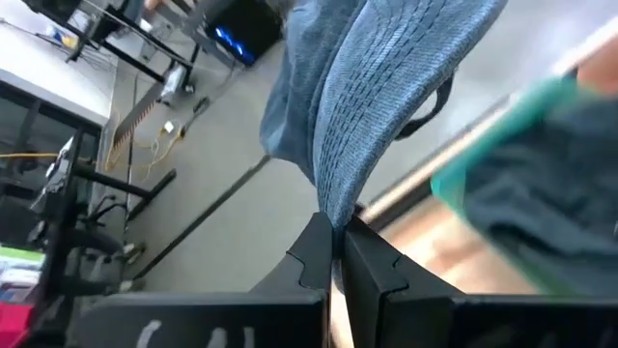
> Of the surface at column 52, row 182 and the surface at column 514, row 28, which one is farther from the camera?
The surface at column 52, row 182
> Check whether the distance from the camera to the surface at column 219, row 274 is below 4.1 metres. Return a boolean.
True
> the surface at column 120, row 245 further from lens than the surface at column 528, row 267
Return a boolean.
True
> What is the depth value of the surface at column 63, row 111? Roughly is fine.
~4.5 metres
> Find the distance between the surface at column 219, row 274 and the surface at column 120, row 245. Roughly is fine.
~1.3 metres
